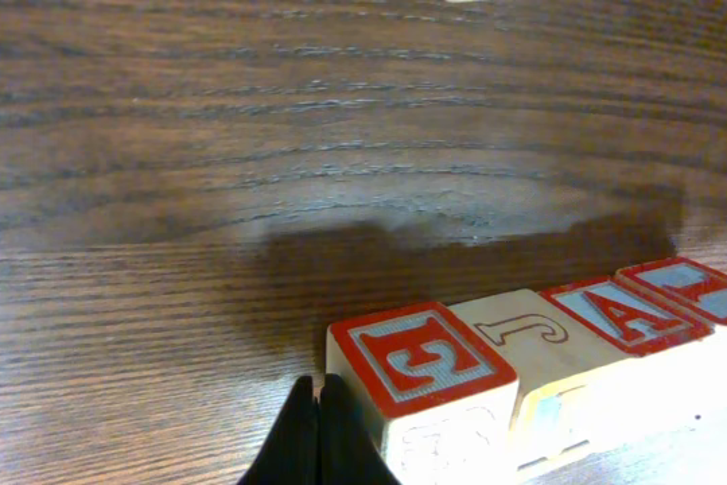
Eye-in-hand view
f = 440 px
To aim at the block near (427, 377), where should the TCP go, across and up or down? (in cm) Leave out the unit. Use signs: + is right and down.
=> 2.1, -1.2
